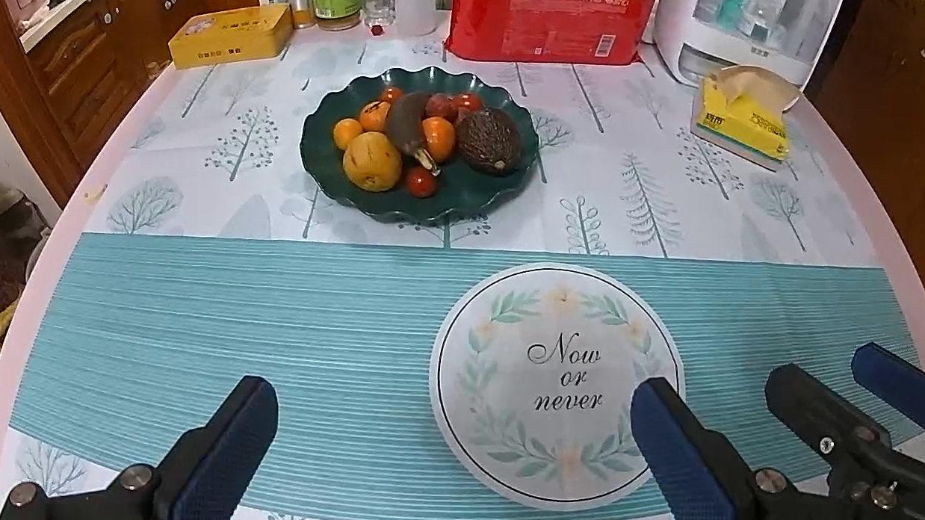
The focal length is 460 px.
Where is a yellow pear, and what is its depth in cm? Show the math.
Location: (371, 161)
Opposite edges: (342, 161), (402, 161)
Apparent size = 402 − 342 = 60 px
Actual size ≈ 5.3 cm
Depth = focal length × actual size / apparent size = 460 × 5.3 / 60 = 40.6 cm
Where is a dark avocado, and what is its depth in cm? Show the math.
Location: (489, 140)
Opposite edges: (456, 139), (521, 139)
Apparent size = 521 − 456 = 65 px
Actual size ≈ 6.0 cm
Depth = focal length × actual size / apparent size = 460 × 6.0 / 65 = 42.5 cm
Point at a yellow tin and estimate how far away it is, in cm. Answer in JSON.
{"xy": [231, 36], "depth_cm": 54.9}
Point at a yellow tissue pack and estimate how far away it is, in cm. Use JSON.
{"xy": [743, 116], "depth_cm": 46.8}
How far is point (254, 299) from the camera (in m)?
0.353
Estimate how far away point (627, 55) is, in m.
0.593
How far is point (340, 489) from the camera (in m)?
0.271
